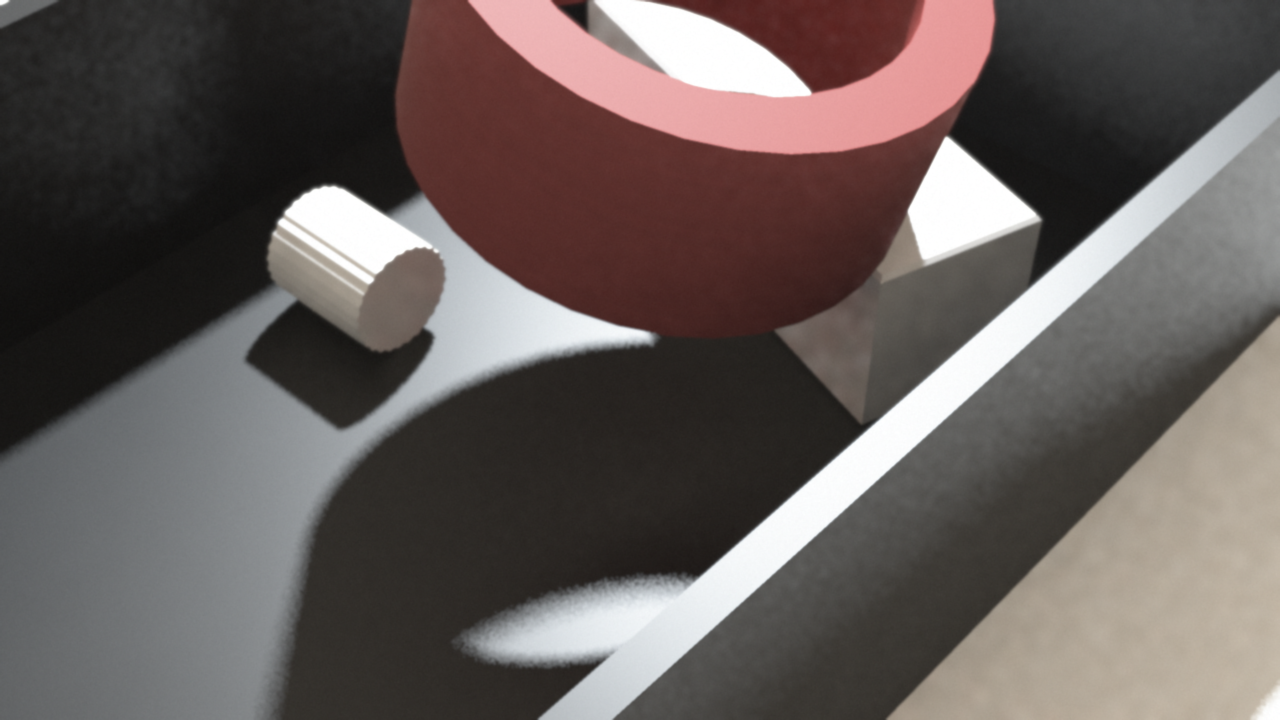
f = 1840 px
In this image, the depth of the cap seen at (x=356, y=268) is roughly 14.8 inches.
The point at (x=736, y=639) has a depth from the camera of 10.1 inches.
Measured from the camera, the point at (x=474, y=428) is 14.8 inches away.
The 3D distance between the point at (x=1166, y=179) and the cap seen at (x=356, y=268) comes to 6.3 inches.
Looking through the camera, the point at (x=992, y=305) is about 14.7 inches away.
